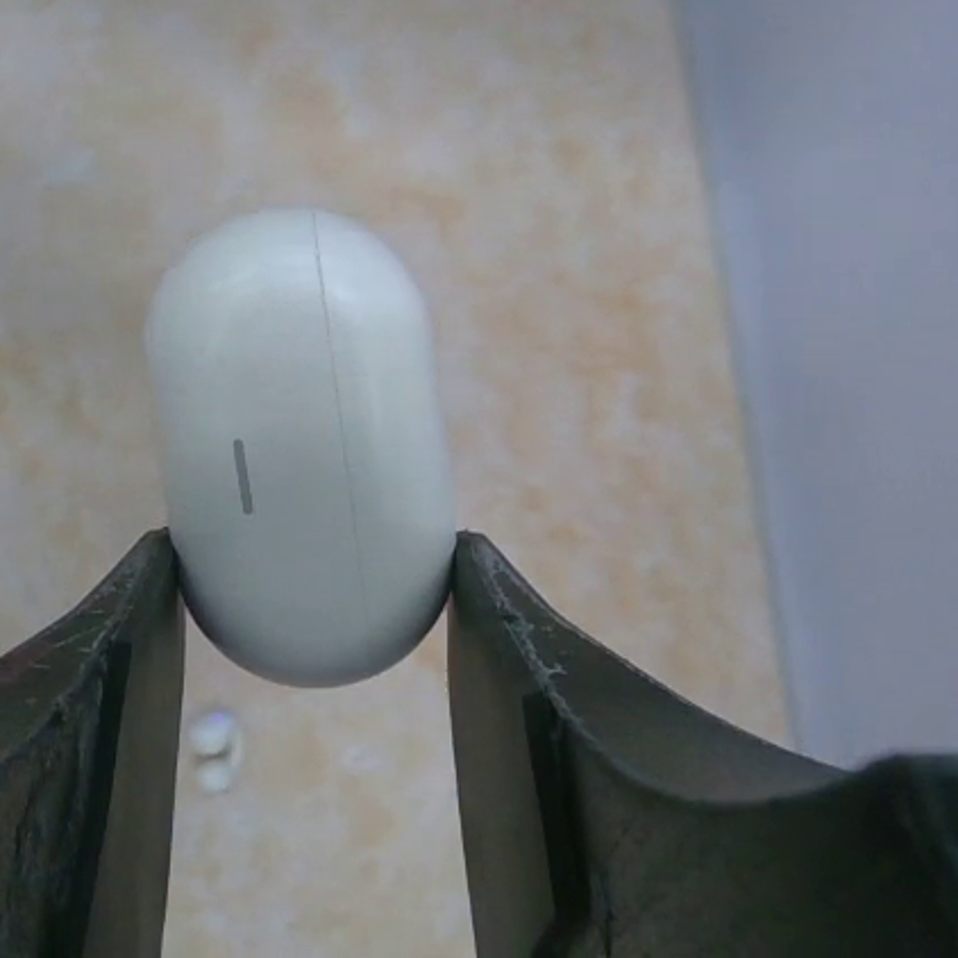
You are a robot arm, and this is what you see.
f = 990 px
The real-world width of the white charging case near (291, 357) is close to 3.7 cm.
Looking through the camera, the white charging case near (291, 357) is about 12.3 cm away.
The length of the white charging case near (291, 357) is about 6.4 cm.
